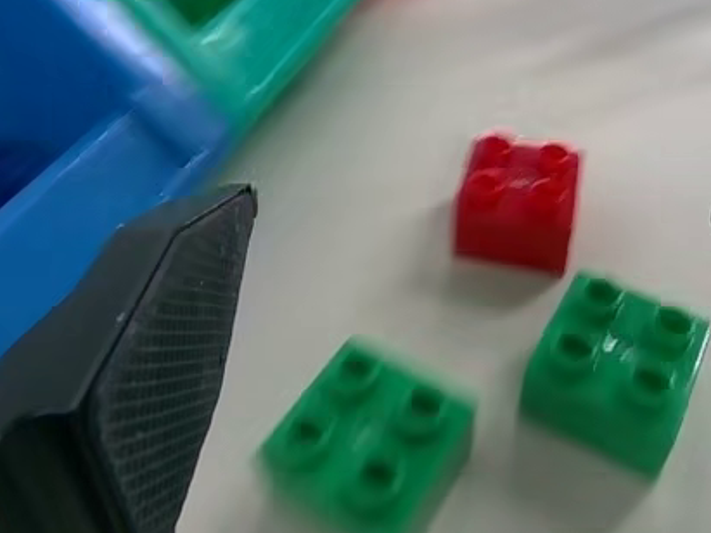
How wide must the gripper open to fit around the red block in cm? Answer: It measures about 3.1 cm.
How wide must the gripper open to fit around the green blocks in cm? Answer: It measures about 3.4 cm.
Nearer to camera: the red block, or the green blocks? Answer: The nearer one is the green blocks.
